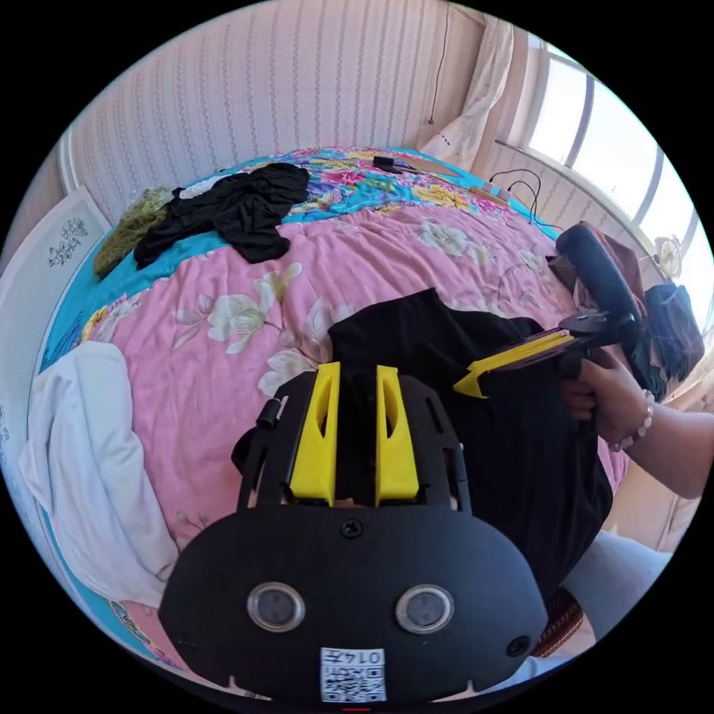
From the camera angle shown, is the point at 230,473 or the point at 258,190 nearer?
the point at 230,473

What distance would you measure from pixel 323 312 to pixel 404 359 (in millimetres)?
143

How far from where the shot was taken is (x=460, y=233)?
1.557ft

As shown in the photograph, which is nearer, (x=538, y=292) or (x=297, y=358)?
(x=297, y=358)

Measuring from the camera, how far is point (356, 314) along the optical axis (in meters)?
0.305

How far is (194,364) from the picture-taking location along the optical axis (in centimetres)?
25.3

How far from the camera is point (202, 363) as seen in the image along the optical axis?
0.255m

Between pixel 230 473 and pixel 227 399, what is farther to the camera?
pixel 227 399

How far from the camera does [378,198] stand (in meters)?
0.577

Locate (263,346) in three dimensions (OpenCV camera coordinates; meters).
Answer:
(-0.140, -0.027, 0.283)

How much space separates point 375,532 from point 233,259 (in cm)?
49.7

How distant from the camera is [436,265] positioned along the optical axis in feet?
1.311

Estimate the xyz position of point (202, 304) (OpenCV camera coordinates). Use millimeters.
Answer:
(-282, -109, 302)

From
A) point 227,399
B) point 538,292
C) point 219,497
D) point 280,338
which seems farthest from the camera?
point 538,292

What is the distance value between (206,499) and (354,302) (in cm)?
34.7

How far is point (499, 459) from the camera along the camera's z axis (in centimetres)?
22.1

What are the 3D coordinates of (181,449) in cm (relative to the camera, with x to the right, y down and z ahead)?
(-23.3, 10.9, 19.8)

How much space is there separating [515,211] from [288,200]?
1128 millimetres

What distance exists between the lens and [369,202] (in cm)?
56.0

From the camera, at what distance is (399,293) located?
1.142 feet

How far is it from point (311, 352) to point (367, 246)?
27.0 centimetres

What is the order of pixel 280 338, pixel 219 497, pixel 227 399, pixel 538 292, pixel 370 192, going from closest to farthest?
pixel 219 497 < pixel 227 399 < pixel 280 338 < pixel 538 292 < pixel 370 192

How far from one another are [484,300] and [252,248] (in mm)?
508
